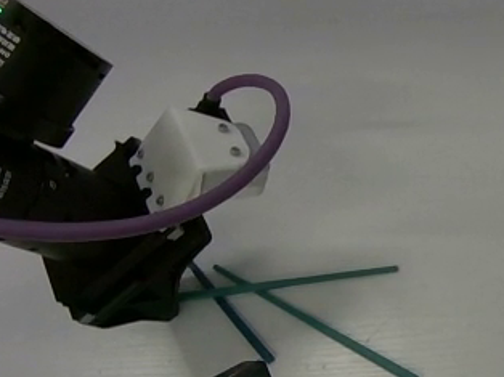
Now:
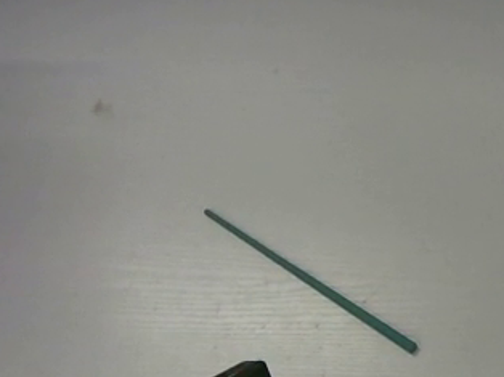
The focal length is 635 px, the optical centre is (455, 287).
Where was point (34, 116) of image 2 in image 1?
hidden
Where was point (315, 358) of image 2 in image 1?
out of view
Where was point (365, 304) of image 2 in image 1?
[368, 342]
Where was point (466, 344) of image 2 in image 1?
[467, 373]
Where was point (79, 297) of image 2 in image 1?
[99, 354]
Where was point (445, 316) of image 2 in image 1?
[445, 349]
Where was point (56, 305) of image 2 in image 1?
[78, 363]
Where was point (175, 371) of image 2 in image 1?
out of view
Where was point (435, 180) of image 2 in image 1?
[428, 220]
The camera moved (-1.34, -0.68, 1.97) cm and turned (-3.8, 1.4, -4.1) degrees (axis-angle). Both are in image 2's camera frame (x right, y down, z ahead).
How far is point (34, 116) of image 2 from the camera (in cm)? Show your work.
Match in image 1: hidden, so can't triangulate
Depth by eye ≈ 49.2 cm
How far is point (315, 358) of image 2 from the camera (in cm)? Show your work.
Match in image 1: out of view, so can't triangulate
Depth by eye ≈ 42.1 cm
